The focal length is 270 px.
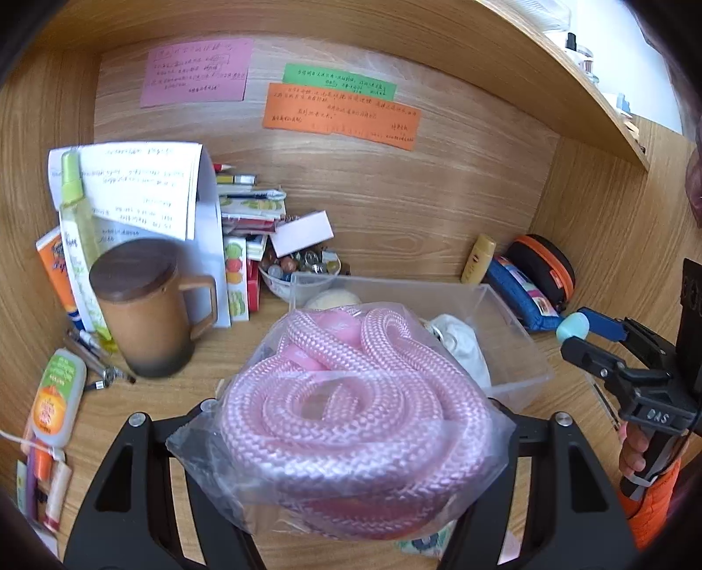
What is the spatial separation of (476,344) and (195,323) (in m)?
0.297

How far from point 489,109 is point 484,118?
0.065ft

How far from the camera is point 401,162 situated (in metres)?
0.356

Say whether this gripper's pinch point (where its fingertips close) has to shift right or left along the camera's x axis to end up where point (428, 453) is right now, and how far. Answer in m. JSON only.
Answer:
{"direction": "right", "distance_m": 0.020}

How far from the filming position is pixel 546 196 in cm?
41.9

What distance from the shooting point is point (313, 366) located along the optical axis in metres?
0.084

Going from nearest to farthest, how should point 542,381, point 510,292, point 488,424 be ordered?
point 488,424 → point 542,381 → point 510,292

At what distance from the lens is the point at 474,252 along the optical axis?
446 mm

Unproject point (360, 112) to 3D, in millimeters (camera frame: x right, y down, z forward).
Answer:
(13, -222, 301)

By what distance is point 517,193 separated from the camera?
42.3cm

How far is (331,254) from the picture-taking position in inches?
13.86

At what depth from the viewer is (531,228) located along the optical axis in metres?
0.466

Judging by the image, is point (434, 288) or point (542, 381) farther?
point (434, 288)

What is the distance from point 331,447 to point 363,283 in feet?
0.792

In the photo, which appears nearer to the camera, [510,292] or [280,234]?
[280,234]

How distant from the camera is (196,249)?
22.9cm

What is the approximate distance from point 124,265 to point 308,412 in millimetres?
211

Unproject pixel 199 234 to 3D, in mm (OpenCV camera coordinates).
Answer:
(-141, -46, 221)

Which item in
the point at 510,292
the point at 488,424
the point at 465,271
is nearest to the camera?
the point at 488,424

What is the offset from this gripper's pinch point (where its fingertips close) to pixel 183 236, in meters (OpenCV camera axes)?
(-0.121, -0.069, 0.036)

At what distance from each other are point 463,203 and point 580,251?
246 mm

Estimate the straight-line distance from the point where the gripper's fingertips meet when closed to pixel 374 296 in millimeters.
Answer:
180

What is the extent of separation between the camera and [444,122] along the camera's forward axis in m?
0.328

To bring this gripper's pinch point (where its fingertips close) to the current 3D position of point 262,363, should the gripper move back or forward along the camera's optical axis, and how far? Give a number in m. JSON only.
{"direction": "back", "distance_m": 0.048}

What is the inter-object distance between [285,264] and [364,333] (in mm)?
229

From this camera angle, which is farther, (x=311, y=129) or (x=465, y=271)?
(x=465, y=271)

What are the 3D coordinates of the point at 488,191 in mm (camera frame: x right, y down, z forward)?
(242, -162, 411)
